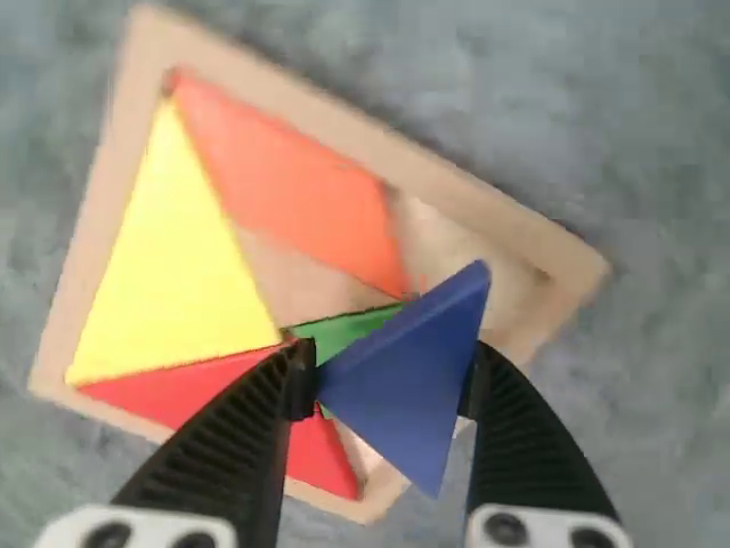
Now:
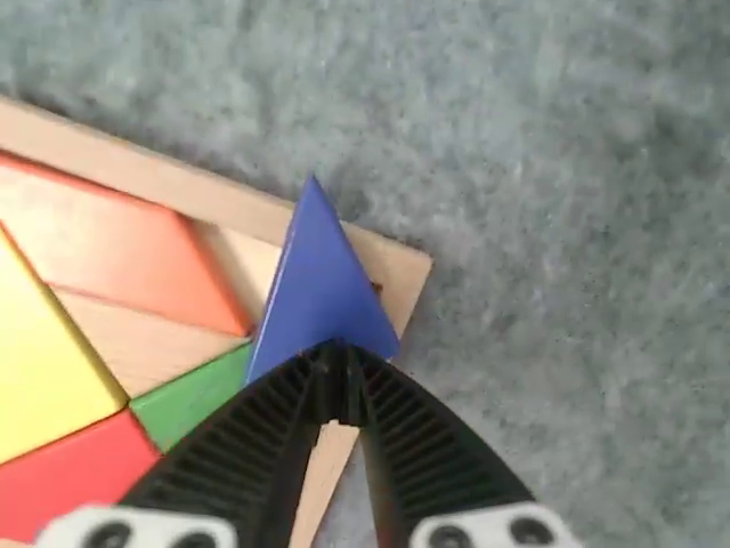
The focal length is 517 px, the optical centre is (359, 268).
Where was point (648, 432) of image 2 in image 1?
[722, 422]
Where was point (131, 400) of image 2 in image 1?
[288, 329]
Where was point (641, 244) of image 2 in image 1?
out of view
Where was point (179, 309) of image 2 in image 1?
[357, 263]
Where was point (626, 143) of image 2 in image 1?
out of view
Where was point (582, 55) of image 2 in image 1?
out of view
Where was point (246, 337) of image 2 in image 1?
[404, 293]
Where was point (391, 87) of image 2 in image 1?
[604, 82]
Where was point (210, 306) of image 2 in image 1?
[385, 265]
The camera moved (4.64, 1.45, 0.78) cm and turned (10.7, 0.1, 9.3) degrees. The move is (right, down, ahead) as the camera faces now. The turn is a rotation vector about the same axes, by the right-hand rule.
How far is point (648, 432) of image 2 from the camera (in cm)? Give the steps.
Same point in image 1: (722, 422)
Lens distortion: small
Without the rotation = (722, 422) rotated by (-10.7, -0.1, -9.3) degrees = (774, 467)
Disparity in x = 774 - 648 = 126 px
Pixels from centre = 774 - 359 = 415 px
Depth = (focal length × move right - pixels from centre × move ahead) / disparity = (517 × 4.64 - 415 × 0.78) / 126 = (2398.88 - 323.7) / 126 = 2075.18 / 126 = 16.5 cm
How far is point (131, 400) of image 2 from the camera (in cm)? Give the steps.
Same point in image 1: (288, 329)
Lens distortion: small
Without the rotation = (288, 329) rotated by (-10.7, -0.1, -9.3) degrees = (303, 441)
Disparity in x = 303 - 131 = 172 px
Pixels from centre = 303 - 359 = -56 px
Depth = (focal length × move right - pixels from centre × move ahead) / disparity = (517 × 4.64 - (-56) × 0.78) / 172 = (2398.88 - (-43.68)) / 172 = 2442.56 / 172 = 14.2 cm
